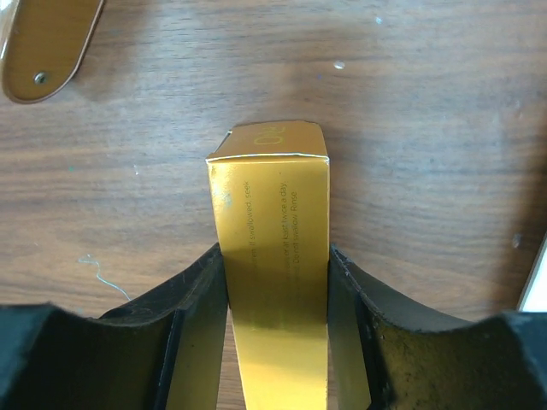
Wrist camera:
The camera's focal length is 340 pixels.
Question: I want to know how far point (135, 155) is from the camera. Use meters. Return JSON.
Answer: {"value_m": 0.164}

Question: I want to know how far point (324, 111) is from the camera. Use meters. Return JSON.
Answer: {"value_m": 0.145}

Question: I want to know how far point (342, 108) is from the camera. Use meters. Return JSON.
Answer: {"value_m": 0.143}

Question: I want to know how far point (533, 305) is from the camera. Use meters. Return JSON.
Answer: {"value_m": 0.160}

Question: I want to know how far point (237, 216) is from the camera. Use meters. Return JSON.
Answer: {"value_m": 0.115}

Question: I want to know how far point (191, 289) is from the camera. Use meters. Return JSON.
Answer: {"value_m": 0.092}

